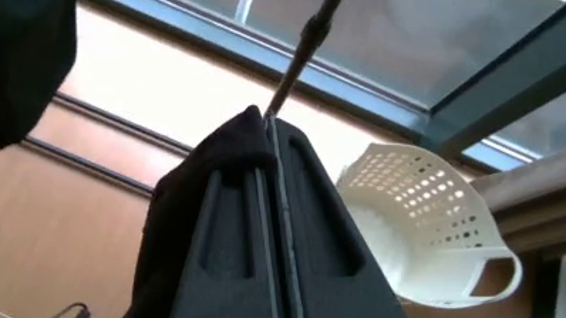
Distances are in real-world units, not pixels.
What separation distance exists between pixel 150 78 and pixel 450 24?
0.886m

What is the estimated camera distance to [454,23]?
1259 mm

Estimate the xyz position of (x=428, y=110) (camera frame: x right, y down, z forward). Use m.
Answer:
(0.483, -0.164, 1.600)

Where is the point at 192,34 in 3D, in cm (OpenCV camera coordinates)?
(-29.4, -40.8, 148.7)

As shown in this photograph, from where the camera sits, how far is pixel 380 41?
1.411 meters

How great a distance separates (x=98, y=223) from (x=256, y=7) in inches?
32.06

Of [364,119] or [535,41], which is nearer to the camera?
[535,41]

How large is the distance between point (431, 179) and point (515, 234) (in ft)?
1.145

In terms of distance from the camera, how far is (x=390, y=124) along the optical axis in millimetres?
1563

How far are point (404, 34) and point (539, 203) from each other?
0.570 meters

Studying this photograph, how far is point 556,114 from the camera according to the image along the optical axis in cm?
136.7

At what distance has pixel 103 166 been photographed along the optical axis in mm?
1299

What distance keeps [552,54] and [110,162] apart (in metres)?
1.144

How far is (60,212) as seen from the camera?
4.000 feet

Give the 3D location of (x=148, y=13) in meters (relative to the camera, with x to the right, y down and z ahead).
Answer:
(-0.439, -0.480, 1.472)

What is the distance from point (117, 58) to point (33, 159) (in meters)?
0.419

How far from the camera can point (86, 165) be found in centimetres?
128.9

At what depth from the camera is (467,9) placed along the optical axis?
1.209m

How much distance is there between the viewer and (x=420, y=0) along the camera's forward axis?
4.032 feet
